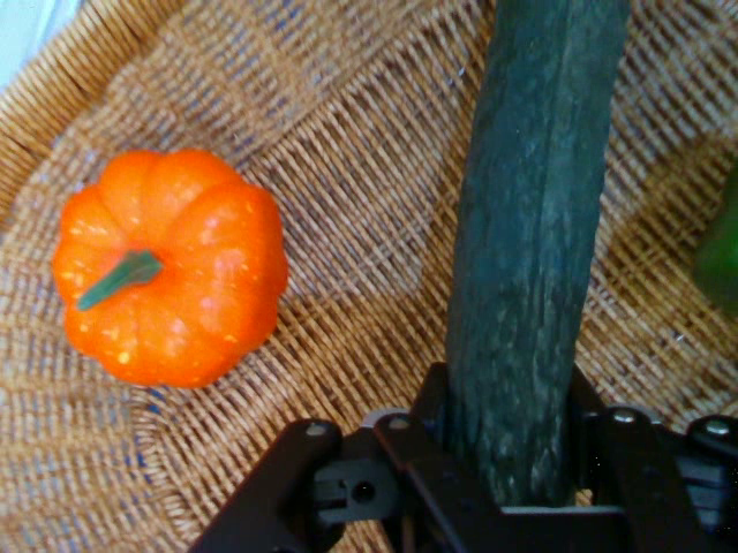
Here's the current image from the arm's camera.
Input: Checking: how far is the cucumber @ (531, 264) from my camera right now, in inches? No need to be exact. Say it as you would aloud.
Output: Six inches.
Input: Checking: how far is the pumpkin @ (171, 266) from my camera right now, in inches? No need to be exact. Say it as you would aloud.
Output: Nine inches.
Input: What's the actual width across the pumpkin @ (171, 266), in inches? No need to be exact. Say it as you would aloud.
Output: Three inches.
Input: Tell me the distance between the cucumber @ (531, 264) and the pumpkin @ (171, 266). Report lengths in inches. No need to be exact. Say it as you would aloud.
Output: Five inches.
